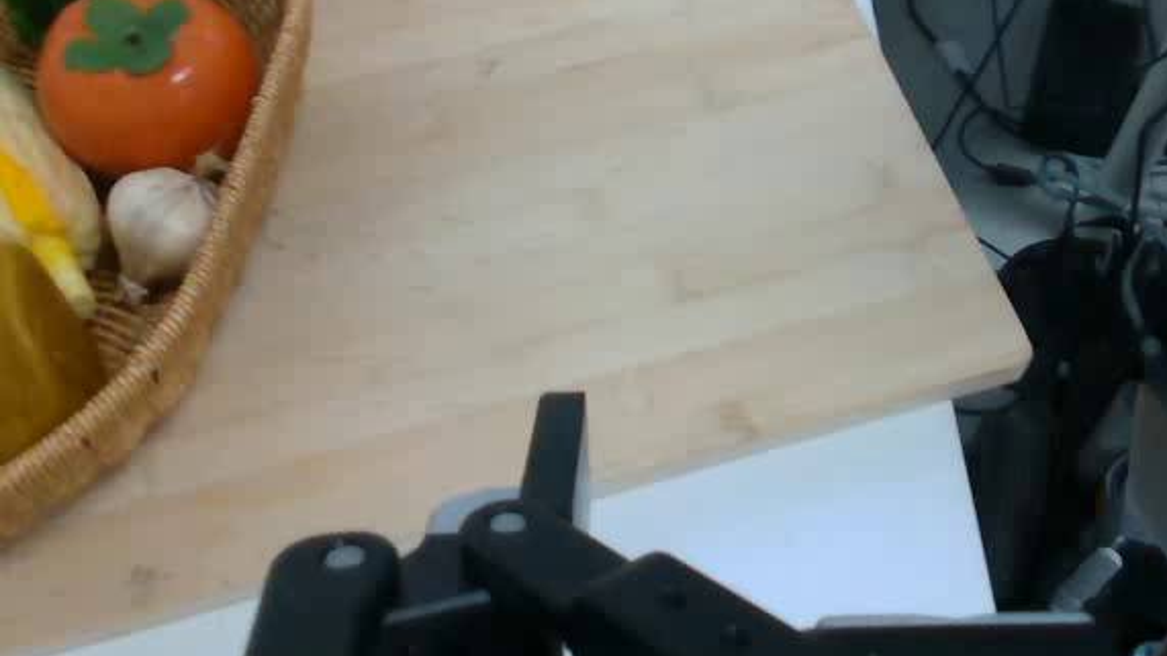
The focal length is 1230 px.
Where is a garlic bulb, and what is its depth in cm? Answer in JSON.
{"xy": [160, 209], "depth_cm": 50.1}
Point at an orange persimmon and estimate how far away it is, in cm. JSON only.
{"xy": [148, 72], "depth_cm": 51.3}
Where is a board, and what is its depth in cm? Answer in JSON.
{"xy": [610, 154], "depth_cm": 58.9}
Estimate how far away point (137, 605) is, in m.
0.471
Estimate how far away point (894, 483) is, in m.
0.510
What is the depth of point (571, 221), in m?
0.569
